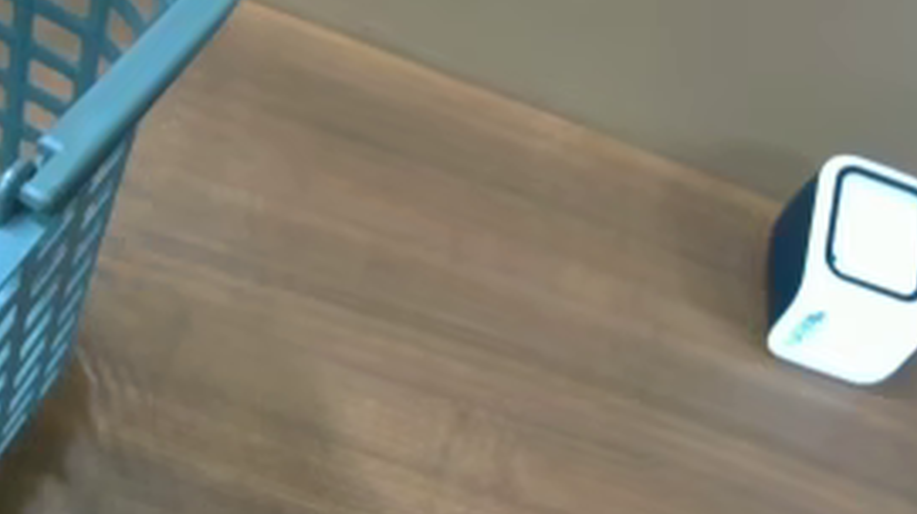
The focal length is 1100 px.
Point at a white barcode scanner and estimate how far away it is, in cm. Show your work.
Position in the image: (851, 258)
Edge pixels: (843, 379), (862, 156)
Size in pixels = √((862 − 843)² + (379 − 156)²) = 224 px
Actual size ≈ 14.6 cm
Distance from the camera = focal length × actual size ÷ size in pixels = 1100 × 14.6 ÷ 224 = 71.7 cm
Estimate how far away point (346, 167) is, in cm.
73.1
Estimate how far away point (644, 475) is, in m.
0.648
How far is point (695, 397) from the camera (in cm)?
69.2
